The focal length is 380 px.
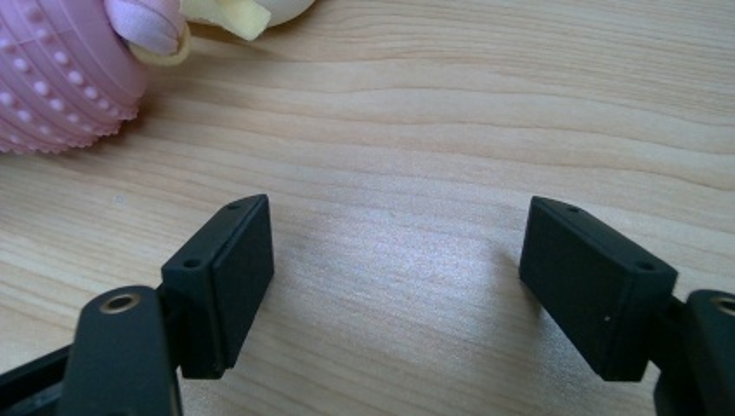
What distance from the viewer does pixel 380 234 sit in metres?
0.108

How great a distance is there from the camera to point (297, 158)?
0.121 m

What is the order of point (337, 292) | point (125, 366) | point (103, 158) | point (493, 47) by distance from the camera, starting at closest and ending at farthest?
point (125, 366), point (337, 292), point (103, 158), point (493, 47)

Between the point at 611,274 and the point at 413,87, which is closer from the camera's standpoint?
the point at 611,274

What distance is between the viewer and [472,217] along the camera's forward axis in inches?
4.37

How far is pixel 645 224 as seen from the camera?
0.111m

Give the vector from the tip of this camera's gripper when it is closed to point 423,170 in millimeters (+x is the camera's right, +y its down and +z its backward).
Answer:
(9, -18, -6)

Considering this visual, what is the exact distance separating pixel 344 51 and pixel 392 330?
0.347 feet

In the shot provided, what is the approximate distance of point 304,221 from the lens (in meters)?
0.110

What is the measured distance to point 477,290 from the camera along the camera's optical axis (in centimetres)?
10.0

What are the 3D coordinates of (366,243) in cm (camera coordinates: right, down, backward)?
(0.0, 1.0, -10.7)

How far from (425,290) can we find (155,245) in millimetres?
77

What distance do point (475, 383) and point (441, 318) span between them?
0.056 ft

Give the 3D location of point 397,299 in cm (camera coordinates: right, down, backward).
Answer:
(0.8, 2.4, -9.9)

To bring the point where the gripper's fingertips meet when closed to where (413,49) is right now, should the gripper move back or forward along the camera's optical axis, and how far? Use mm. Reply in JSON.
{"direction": "forward", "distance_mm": 35}

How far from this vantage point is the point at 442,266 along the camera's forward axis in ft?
0.340

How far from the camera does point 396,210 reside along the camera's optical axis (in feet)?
0.367

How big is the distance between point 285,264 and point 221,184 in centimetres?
3.4

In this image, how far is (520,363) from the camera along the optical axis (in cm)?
9.1

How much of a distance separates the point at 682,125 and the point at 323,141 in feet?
0.406

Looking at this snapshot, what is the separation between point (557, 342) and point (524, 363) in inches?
0.40

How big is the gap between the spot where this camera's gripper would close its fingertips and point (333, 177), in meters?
0.025

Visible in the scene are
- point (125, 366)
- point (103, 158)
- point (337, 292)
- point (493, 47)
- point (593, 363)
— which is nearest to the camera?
point (125, 366)

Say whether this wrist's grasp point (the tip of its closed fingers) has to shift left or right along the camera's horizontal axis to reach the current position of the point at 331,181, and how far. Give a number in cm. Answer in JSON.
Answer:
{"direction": "left", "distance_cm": 2.0}

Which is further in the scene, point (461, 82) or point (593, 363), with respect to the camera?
point (461, 82)

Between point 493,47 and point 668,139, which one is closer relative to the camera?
point 668,139

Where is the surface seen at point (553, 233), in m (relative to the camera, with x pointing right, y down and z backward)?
(0.038, 0.005, -0.077)
